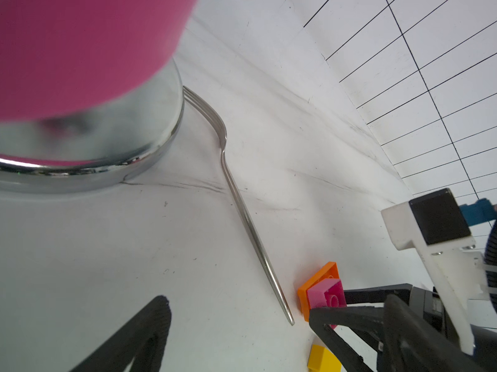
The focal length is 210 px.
Question: Please report the left/right offset of the orange brick located at <316, 283> from the gripper. Answer in metres.
Answer: Right: 0.042 m.

Question: Is the metal bowl located at <95, 154> further left than the gripper is? Return a boolean.
Answer: True

Question: Advance the TCP 0.05 m along its approach direction: would it remain short of the orange brick located at <316, 283>? Return a boolean.
Answer: True

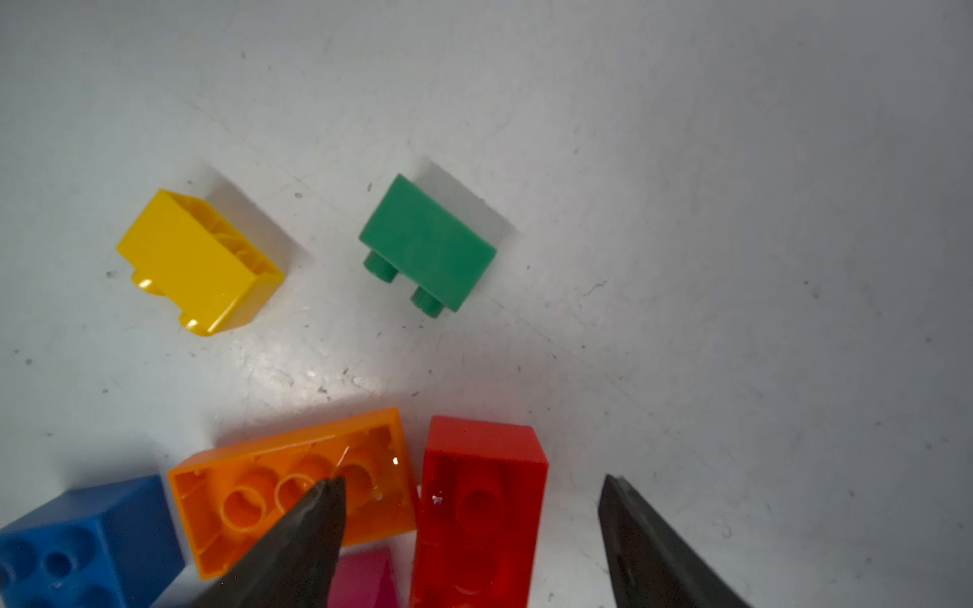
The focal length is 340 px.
Question: Please report the left/right offset of the orange brick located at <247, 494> from the gripper. Answer in metres.
Answer: Left: 0.067 m.

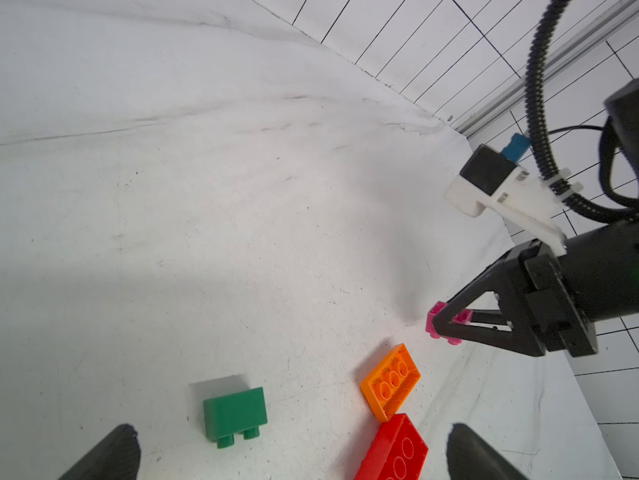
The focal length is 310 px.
Question: Please report the left/right offset of the green brick from the gripper. Answer in metres.
Answer: Left: 0.031 m.

